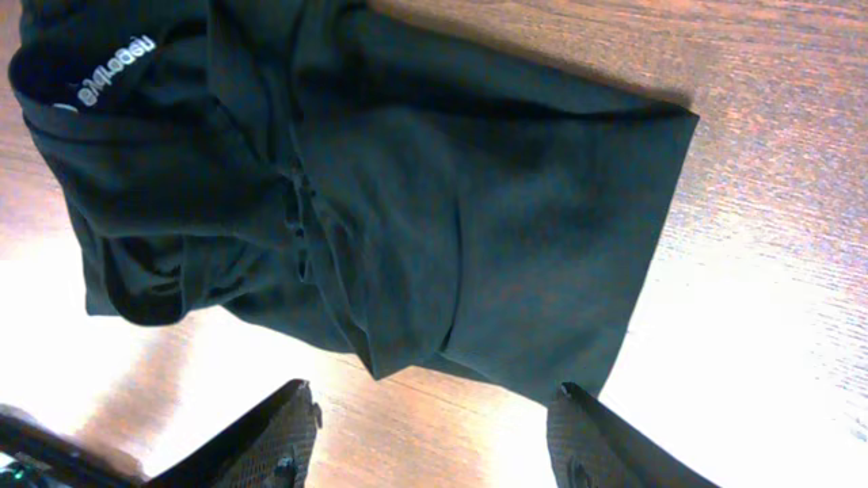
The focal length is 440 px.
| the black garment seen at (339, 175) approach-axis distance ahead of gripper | 0.14 metres. |
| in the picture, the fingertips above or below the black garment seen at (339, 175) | Below. |
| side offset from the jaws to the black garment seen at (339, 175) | Left by 0.05 metres. |
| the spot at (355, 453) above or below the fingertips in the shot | Below. |
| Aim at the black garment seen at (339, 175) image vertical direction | Up. |
